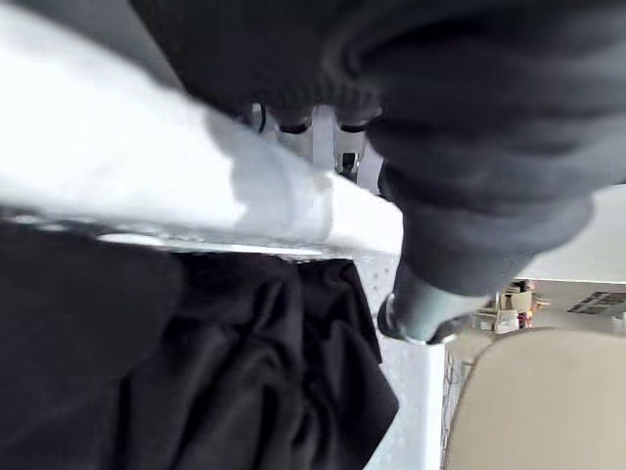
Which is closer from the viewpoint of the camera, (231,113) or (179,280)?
(231,113)

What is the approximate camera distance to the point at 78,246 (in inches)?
2.55

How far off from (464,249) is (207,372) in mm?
96

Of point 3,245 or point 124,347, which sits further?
point 124,347

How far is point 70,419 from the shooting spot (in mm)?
68

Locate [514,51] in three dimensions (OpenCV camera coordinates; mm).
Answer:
(21, -21, 32)

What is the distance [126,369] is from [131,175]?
7.6 centimetres

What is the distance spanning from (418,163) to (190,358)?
10.2 centimetres

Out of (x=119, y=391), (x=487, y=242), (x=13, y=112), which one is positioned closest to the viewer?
(x=13, y=112)

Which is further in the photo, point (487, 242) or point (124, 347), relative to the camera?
point (124, 347)

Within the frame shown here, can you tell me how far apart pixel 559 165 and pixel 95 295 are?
0.345 feet

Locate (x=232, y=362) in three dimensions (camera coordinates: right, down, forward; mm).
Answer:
(-35, 47, 117)

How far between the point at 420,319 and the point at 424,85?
0.12 meters

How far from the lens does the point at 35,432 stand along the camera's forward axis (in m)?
0.06

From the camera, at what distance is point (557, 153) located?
0.04m

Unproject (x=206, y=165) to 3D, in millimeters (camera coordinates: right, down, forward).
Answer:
(-24, -16, 61)

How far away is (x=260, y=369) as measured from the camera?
0.391 ft

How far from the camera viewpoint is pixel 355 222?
0.12m

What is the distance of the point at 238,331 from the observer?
127mm

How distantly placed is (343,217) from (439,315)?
0.06m

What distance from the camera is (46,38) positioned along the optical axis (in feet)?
0.13

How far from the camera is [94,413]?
7.5 cm

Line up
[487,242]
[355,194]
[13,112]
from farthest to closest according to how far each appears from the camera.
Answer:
[355,194], [487,242], [13,112]
